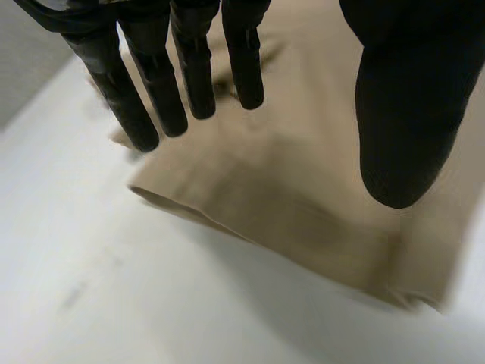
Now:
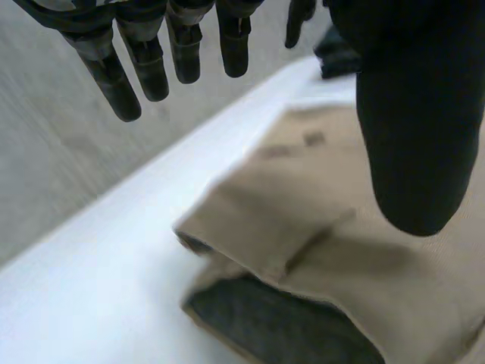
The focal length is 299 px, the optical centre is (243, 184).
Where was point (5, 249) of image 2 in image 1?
[22, 94]
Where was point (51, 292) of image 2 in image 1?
[74, 101]
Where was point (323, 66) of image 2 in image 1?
out of view
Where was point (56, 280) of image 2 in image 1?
[75, 96]
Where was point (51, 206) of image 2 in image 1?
[46, 56]
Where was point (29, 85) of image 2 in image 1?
out of view
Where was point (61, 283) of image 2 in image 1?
[79, 96]
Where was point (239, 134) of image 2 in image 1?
out of view
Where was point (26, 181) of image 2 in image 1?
[16, 33]
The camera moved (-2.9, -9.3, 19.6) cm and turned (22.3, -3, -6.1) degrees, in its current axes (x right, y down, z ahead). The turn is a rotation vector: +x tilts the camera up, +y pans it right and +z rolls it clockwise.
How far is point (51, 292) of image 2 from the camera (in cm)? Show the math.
Match in image 1: (74, 101)
Lens distortion: small
Corrected for the turn = (74, 101) rotated by (-22.3, 3, 6.1) degrees = (103, 204)
Parallax in y = 204 - 292 = -88 px
Pixels from centre = 204 - 184 = 20 px
Depth = (focal length * move down - pixels from centre * move ahead) / parallax = (299 * (-9.3) - 20 * 19.6) / (-88) = (-2780.7 - 392) / (-88) = -3172.7 / (-88) = 36.1 cm
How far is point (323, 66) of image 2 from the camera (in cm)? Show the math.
Match in image 1: out of view, so can't triangulate
Estimated depth ~ 52.8 cm
